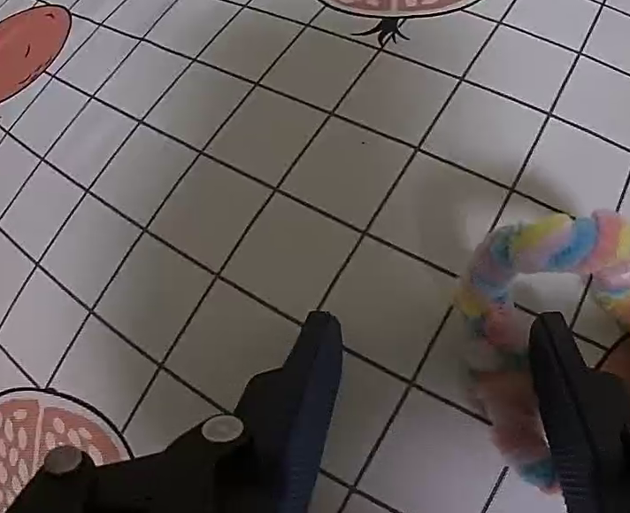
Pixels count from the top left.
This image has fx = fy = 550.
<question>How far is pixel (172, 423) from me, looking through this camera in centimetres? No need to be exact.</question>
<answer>Its depth is about 14 cm.</answer>
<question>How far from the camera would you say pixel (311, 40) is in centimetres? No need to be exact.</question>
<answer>17 cm from the camera.</answer>
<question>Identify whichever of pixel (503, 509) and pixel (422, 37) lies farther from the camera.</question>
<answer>Pixel (422, 37) sits farther back.</answer>
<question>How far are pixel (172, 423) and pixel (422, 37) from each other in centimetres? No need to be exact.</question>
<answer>Best guess: 14 cm.</answer>
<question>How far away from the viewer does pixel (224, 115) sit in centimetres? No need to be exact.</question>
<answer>About 17 cm from the camera.</answer>
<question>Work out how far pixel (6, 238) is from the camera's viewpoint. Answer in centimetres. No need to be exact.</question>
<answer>Looks like 17 cm.</answer>
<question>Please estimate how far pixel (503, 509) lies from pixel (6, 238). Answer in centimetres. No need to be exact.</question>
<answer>approx 17 cm</answer>
